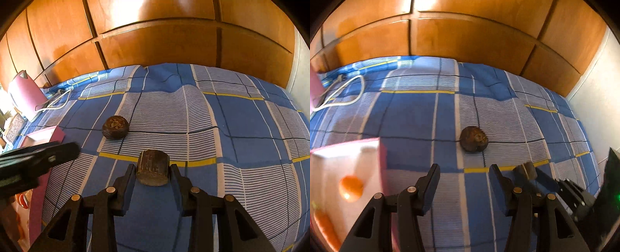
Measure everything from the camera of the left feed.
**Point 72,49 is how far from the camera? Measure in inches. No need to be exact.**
Roughly 11 inches

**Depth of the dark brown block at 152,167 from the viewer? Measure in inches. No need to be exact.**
Roughly 4 inches

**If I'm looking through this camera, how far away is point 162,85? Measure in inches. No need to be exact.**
Roughly 10 inches

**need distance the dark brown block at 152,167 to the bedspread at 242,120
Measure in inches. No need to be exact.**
Roughly 7 inches

